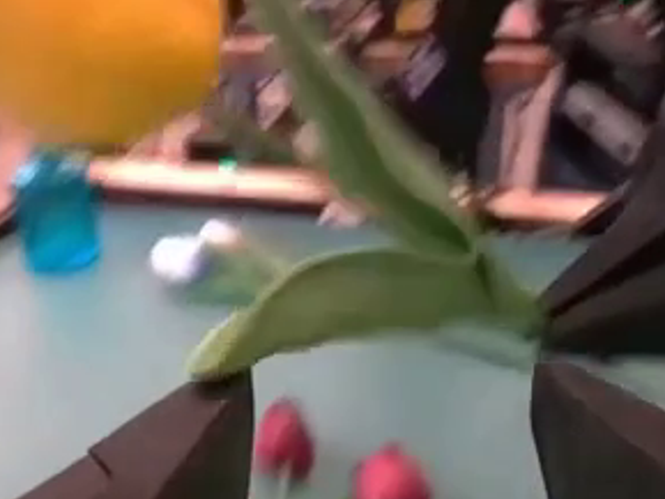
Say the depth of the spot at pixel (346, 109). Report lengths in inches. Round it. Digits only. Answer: 5
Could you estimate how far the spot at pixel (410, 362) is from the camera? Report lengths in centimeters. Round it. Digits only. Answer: 49
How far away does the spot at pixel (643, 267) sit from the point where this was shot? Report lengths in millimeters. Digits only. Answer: 208
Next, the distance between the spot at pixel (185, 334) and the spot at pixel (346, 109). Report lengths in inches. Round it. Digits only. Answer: 16
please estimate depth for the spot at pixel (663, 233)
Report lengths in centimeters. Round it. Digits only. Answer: 21
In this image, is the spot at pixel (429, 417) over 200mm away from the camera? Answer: Yep
